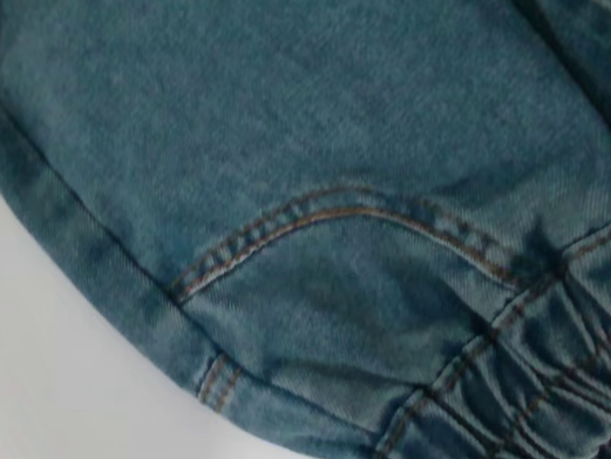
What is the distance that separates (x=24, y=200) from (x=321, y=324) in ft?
0.407

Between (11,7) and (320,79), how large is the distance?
127 millimetres

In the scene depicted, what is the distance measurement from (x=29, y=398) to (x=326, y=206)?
129 millimetres

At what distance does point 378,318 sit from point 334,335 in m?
0.015

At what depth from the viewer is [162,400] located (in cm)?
24.7

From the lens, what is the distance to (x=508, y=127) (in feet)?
0.729

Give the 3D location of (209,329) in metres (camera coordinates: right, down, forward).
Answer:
(-0.033, 0.035, 0.245)

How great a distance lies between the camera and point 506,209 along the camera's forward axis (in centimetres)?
22.0

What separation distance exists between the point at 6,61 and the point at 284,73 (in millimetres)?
112

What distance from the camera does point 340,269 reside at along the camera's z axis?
0.780ft

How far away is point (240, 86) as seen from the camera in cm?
24.9

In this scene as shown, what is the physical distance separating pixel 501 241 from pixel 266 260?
7.8cm

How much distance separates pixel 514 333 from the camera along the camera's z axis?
0.217 m

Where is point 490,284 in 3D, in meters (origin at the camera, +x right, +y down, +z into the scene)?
(0.057, 0.017, 0.221)

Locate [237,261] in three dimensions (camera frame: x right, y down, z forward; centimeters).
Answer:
(-2.4, 1.1, 24.7)

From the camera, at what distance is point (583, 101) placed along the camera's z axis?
0.218 meters

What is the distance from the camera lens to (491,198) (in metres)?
0.222

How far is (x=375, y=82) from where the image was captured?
237mm
